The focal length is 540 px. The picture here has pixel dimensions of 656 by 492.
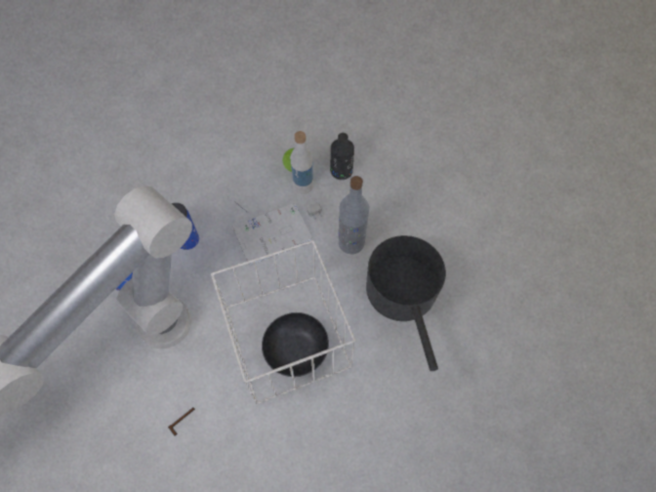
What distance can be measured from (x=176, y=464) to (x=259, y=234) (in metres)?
0.611

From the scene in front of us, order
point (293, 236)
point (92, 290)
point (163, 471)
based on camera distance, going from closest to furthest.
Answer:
point (92, 290), point (163, 471), point (293, 236)

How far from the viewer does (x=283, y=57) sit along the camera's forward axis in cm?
187.1

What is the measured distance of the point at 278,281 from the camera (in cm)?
141.1

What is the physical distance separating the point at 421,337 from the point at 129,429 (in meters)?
0.715

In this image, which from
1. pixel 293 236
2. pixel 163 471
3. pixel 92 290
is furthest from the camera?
pixel 293 236

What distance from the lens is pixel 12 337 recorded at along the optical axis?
1.039 metres

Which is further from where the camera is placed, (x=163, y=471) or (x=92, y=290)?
(x=163, y=471)

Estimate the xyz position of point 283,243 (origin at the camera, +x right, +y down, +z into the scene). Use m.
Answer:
(-0.122, -0.007, 1.511)

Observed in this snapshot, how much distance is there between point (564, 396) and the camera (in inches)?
52.15

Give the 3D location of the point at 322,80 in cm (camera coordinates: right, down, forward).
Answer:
(-1.8, -55.5, 182.2)

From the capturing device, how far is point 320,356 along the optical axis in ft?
4.435

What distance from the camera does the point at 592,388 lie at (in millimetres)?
1334

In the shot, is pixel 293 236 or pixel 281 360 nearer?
pixel 281 360

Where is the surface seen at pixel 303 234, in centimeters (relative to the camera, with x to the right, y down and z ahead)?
(-6.9, -3.2, 152.4)

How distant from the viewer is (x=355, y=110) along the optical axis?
1.761m

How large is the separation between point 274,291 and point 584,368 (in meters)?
0.830

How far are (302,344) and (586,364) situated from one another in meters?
0.736

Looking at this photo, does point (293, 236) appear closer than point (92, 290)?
No

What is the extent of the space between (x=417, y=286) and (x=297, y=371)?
394mm

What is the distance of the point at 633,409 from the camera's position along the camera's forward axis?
4.294 ft

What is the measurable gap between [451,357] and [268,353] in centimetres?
46.3

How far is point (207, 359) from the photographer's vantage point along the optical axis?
1.373 meters
